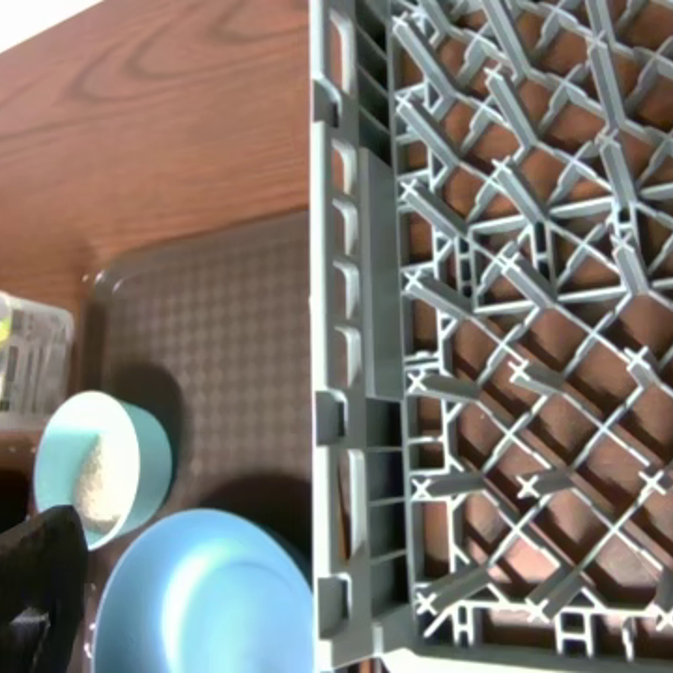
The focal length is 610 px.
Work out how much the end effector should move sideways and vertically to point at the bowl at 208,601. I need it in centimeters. 14.6 to the left / 29.4 down
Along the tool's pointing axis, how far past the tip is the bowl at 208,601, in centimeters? 25.0
